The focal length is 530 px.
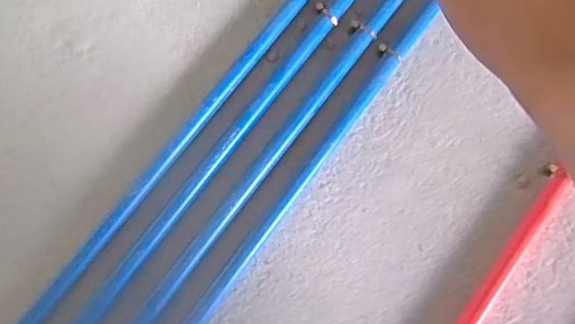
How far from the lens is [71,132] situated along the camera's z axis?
1.909ft

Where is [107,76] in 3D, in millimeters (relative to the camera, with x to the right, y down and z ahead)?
(-205, -98, 592)

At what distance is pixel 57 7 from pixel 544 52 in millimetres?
530

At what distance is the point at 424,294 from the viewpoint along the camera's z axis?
56.0 cm

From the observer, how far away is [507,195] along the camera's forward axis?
57.9 centimetres

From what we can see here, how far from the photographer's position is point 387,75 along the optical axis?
1.942 ft

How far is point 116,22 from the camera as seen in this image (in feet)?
1.986

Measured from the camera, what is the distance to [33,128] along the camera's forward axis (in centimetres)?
58.7

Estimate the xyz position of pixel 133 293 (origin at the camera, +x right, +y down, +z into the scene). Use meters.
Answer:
(-0.156, 0.130, 0.547)

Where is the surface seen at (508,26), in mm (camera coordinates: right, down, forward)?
(144, -89, 343)

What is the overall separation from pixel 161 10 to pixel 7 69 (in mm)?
189

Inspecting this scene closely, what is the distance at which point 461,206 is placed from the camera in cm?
57.5

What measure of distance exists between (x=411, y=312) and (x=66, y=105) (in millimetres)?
431

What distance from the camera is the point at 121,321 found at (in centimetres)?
53.9

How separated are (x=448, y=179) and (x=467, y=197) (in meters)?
0.026

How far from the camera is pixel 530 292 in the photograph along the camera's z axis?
564 millimetres

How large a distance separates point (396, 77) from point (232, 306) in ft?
0.991

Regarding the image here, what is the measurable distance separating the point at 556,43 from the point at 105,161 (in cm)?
44.5
